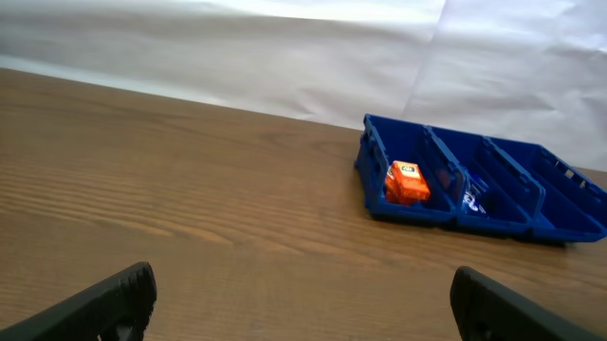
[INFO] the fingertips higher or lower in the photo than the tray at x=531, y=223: lower
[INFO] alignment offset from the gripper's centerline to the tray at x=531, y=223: right by 27 cm, down by 15 cm
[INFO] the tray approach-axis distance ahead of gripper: 25 cm
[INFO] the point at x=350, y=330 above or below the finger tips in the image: below
